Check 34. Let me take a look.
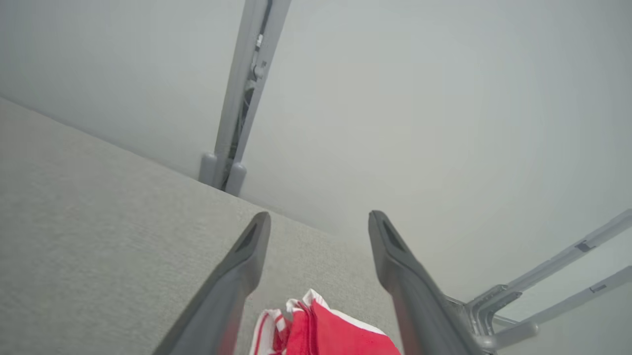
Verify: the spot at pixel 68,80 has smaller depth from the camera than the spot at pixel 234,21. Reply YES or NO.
NO
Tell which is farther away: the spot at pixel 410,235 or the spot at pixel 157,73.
the spot at pixel 410,235
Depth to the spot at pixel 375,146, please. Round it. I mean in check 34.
57 centimeters from the camera.
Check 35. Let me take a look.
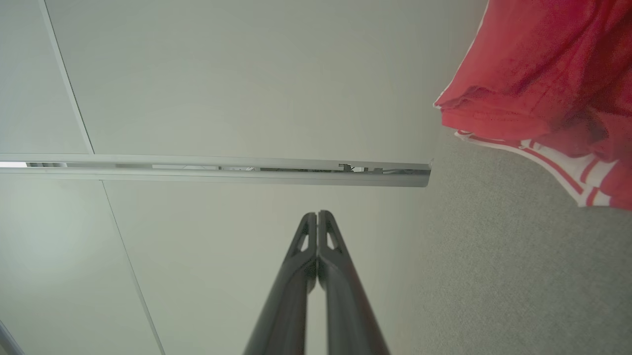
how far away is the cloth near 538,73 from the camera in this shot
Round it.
The depth is 12 centimeters.
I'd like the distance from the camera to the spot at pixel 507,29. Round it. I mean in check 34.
It's roughly 42 centimeters from the lens.
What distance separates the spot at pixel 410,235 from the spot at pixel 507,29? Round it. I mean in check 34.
I'd say 51 centimeters.
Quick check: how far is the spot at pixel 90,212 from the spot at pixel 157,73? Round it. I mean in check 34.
Approximately 40 centimeters.
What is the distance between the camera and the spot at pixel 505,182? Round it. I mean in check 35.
21 centimeters from the camera.
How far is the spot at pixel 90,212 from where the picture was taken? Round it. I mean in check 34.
Approximately 27 centimeters.
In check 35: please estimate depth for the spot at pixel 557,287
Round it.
Roughly 15 centimeters from the viewpoint.
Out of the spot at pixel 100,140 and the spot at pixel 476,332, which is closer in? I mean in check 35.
That's the spot at pixel 476,332.
